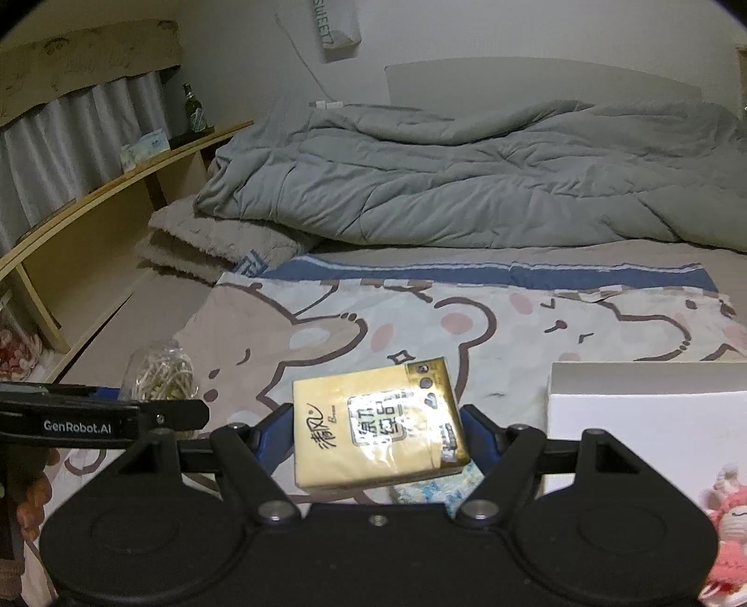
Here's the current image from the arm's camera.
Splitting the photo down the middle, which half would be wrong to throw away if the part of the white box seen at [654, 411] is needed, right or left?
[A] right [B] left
A

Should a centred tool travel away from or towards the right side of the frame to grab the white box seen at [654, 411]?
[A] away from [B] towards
B

